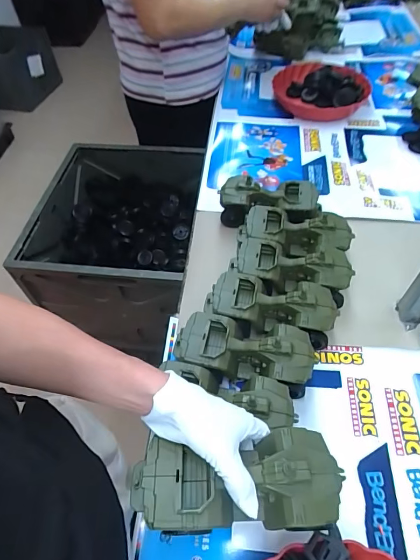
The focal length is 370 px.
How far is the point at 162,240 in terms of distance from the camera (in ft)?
3.31

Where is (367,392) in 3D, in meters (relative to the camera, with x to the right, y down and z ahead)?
(0.218, 0.156, 0.509)

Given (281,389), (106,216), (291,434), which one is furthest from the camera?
(106,216)

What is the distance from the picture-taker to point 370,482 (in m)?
0.45

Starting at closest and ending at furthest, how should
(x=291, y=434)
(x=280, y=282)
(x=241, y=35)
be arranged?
(x=291, y=434) < (x=280, y=282) < (x=241, y=35)

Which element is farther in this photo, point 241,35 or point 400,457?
point 241,35

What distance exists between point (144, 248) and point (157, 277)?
0.31m

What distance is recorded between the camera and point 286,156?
833 mm

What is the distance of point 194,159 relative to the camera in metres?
0.97

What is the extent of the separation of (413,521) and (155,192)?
0.90 meters

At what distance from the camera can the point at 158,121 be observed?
3.258 feet

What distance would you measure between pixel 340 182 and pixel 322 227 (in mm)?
235

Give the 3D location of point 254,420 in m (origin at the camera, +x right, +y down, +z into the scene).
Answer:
(0.046, 0.144, 0.374)

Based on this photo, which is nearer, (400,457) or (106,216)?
(400,457)

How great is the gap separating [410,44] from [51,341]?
1406mm

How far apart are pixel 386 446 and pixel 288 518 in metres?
0.23

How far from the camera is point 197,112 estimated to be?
927 millimetres

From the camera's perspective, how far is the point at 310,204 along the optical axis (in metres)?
0.65

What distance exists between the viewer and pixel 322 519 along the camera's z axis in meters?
0.31

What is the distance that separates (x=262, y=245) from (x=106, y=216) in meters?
0.57

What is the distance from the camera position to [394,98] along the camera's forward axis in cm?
98.7

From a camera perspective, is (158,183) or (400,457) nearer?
(400,457)

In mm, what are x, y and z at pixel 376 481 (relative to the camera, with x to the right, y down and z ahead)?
(202, 246, 447)
